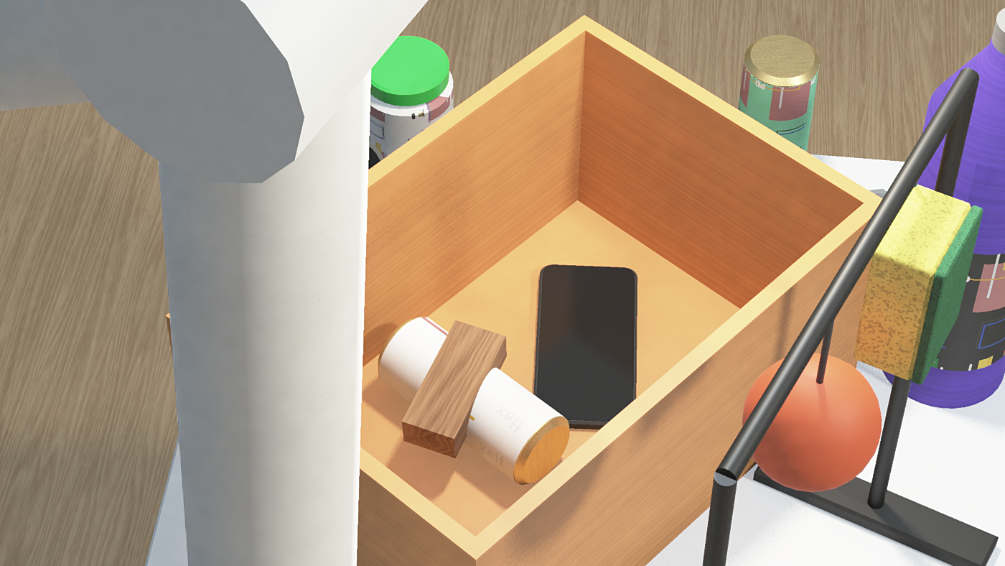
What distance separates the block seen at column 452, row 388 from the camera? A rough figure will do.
5 feet.
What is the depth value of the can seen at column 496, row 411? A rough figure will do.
5 feet.
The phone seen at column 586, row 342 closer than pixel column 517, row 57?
Yes.
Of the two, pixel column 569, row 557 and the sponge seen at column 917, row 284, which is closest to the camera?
The sponge seen at column 917, row 284.
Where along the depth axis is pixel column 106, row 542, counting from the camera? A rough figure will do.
8 feet.
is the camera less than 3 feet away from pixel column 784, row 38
No.
